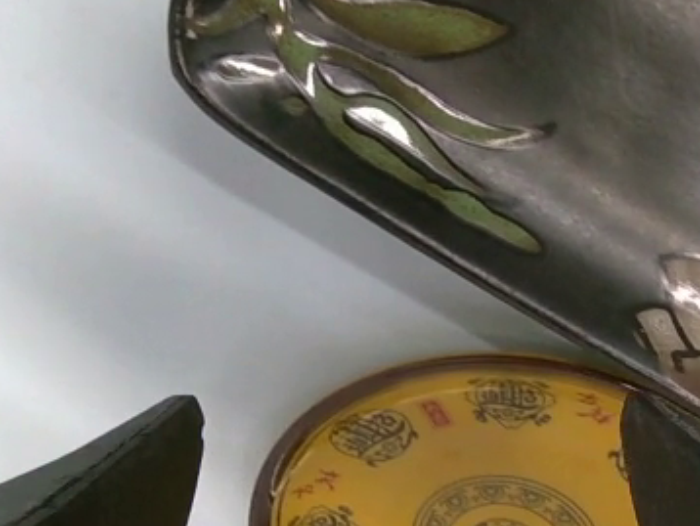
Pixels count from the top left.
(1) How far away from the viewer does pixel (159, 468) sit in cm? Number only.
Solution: 12.7
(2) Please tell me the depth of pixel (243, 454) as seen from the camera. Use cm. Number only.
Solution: 22.7
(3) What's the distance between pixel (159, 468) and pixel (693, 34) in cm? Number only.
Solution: 12.4
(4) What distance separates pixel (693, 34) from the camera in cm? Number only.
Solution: 14.2
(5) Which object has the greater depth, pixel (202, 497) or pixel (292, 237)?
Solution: pixel (202, 497)
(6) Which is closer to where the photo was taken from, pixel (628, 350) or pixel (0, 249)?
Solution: pixel (628, 350)
